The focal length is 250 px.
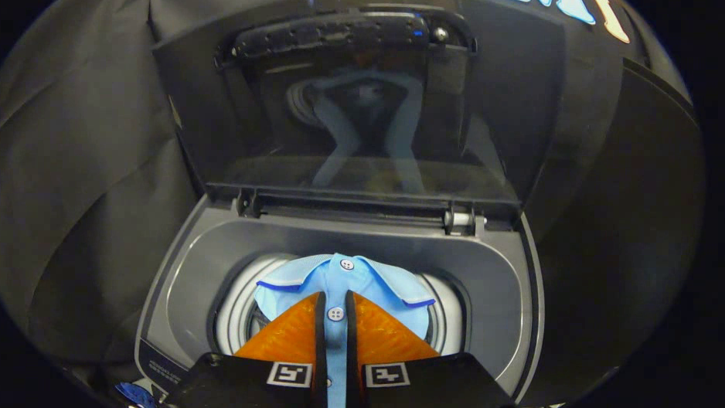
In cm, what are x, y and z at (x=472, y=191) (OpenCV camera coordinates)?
(10.0, -1.3, 21.4)

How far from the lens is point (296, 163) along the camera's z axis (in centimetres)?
23.2

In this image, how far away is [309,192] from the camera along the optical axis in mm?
248

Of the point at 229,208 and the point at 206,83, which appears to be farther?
the point at 229,208

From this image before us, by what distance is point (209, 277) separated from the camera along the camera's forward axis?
0.235 m

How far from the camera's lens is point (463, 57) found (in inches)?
5.47

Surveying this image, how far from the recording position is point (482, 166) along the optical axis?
197 millimetres

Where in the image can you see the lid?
(365, 110)

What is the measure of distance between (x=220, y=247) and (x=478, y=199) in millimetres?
275

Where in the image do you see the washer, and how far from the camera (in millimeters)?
[188, 272], 212 millimeters

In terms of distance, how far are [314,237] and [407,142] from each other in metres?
0.132

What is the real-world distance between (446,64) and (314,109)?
0.367ft

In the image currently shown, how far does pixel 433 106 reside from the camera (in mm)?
174

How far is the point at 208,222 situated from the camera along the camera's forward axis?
24.9 cm

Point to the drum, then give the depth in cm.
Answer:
(242, 311), 22.7 cm

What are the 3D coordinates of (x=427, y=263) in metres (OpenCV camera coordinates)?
(0.067, 0.069, 0.245)

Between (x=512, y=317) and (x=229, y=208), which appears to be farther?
(x=229, y=208)

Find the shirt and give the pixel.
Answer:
(342, 280)

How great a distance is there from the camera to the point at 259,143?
0.727 feet

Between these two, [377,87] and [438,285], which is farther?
[438,285]

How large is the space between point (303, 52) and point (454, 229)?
0.210 meters
